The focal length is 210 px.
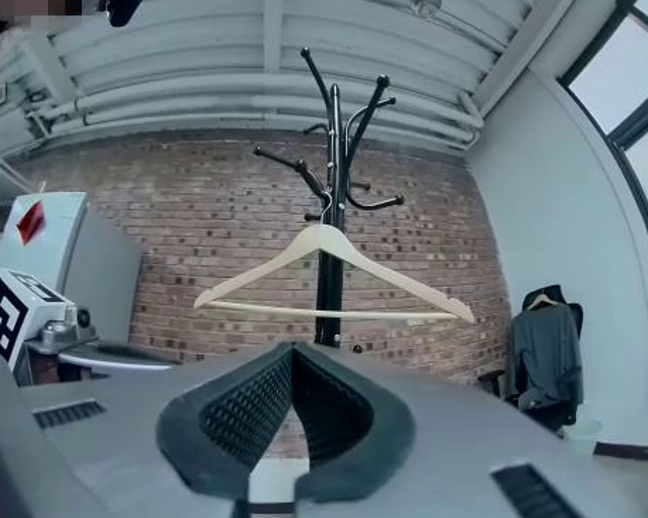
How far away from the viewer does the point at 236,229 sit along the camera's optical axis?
1176mm

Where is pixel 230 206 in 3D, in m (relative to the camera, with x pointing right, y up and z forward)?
(-0.571, 0.316, 1.202)

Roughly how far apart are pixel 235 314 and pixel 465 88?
253.5 cm

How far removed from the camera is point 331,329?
0.384 meters

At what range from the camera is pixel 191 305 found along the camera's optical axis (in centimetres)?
101.4

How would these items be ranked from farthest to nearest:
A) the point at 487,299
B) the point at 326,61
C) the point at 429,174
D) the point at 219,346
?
the point at 429,174 → the point at 487,299 → the point at 326,61 → the point at 219,346

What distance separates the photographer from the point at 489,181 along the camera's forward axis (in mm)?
1621

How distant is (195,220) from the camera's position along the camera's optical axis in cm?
112.9

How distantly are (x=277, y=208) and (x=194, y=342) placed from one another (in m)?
0.904

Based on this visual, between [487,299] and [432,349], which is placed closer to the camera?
[432,349]

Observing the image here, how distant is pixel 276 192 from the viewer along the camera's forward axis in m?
1.292

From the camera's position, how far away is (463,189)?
169.3 cm

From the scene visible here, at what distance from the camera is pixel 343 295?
4.022ft

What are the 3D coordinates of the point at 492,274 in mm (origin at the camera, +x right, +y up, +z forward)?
(1343, -154, 1522)

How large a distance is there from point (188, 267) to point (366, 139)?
5.338 feet

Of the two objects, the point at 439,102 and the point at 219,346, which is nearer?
the point at 219,346

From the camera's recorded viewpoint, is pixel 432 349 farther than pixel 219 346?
Yes

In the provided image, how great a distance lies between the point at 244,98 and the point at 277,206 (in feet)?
2.661

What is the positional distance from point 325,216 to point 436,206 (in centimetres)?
146.8

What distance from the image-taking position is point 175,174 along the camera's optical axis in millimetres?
1168

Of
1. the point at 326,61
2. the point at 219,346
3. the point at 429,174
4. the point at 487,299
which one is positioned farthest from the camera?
the point at 429,174

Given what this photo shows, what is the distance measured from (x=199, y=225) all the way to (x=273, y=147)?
769mm

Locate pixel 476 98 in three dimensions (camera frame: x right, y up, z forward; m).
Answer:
(1.432, 1.379, 1.418)
